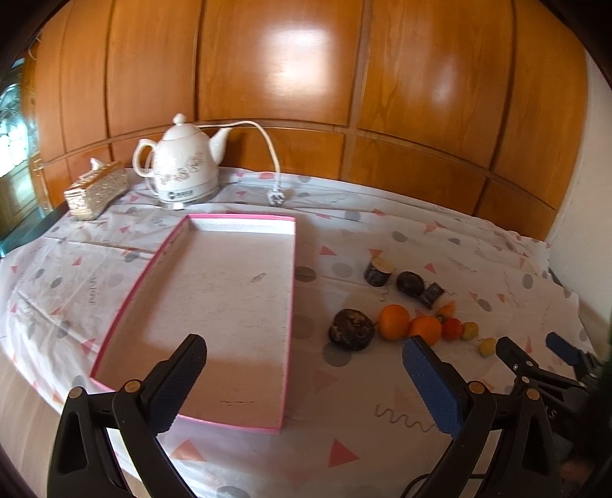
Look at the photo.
Q: Estimate the camera's range to point column 486, row 174.
A: The distance between the lens and point column 486, row 174 is 43.7 cm.
Q: how far away is point column 386, row 246 from the camera in this shot
A: Relative to the camera, point column 386, row 246 sits at a depth of 38.7 cm.
Q: Give me the direct distance from point column 351, row 116 to point column 261, row 456.
A: The segment joining point column 351, row 116 and point column 261, row 456 has a length of 57.8 cm.
Q: Find the real distance, not the image one, between point column 158, row 194 and point column 386, row 246.
A: The distance from point column 158, row 194 to point column 386, row 246 is 47.8 cm.
